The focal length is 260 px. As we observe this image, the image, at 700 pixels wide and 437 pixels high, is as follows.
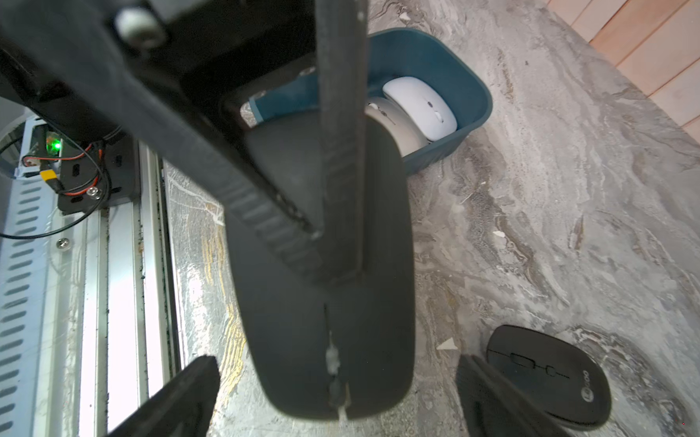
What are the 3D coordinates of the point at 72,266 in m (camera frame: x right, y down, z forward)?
(-0.255, 0.042, 0.231)

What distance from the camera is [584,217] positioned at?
32.1 cm

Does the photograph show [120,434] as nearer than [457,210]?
Yes

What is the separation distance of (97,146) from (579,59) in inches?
27.66

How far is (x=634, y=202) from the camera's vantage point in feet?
1.112

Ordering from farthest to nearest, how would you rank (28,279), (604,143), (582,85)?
(582,85)
(604,143)
(28,279)

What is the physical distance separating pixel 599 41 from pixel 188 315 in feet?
2.427

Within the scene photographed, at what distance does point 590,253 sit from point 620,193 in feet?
0.344

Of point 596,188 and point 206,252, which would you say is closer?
point 206,252

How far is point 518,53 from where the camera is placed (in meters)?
0.449

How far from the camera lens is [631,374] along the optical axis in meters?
0.252

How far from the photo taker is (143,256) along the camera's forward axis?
0.809 feet

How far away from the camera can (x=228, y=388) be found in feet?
0.685

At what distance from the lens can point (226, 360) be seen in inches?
8.53

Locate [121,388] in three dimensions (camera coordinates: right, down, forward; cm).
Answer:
(-18.1, 12.6, 20.1)

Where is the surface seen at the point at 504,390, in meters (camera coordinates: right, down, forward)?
(0.042, 0.044, 0.074)

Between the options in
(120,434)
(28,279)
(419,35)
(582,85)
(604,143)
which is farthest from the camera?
(582,85)

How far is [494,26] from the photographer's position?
47.9 centimetres

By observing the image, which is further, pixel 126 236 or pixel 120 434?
pixel 126 236

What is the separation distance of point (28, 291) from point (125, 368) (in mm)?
112

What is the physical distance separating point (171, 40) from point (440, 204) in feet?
0.957

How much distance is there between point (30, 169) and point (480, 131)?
1.730 ft

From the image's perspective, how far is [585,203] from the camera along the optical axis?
33.0cm
